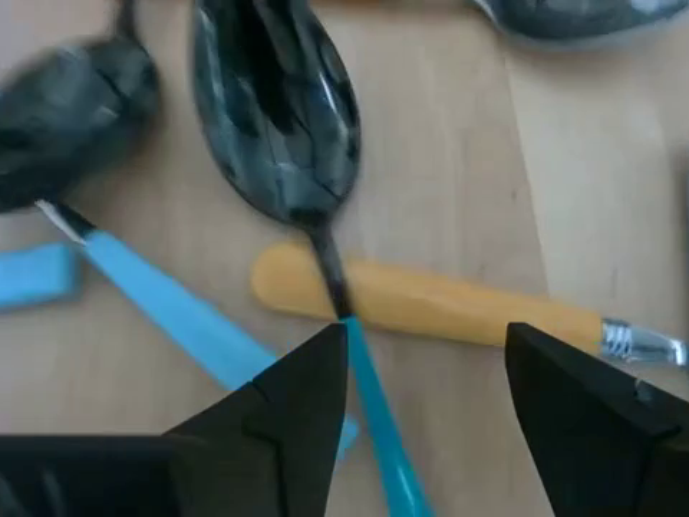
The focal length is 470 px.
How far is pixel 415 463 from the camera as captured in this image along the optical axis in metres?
0.121

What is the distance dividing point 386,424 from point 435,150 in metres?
0.079

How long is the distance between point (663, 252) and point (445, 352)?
7.3cm

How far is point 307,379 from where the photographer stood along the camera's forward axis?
0.246 feet

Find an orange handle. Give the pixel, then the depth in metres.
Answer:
(438,305), 0.121 metres

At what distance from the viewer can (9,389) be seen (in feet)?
0.415

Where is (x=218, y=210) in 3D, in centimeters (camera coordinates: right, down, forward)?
(-3.5, -1.4, 13.4)

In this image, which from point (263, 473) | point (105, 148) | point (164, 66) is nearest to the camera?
point (263, 473)

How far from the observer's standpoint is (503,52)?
0.467 feet

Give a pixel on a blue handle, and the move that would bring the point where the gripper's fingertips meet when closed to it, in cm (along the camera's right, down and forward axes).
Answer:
[378,407], offset (-1.0, 2.0, 1.3)

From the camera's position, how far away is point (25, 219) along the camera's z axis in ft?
0.441

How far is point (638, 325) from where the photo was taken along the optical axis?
0.412ft

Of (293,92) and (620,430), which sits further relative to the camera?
(293,92)

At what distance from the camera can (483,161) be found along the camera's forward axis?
136 millimetres

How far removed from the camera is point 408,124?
138 millimetres

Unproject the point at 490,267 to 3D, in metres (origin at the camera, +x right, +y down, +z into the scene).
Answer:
(0.042, 0.003, 0.130)

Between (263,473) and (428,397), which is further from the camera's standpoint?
(428,397)

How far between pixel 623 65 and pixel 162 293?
0.509 feet

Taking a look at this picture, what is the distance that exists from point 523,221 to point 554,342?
5.2cm
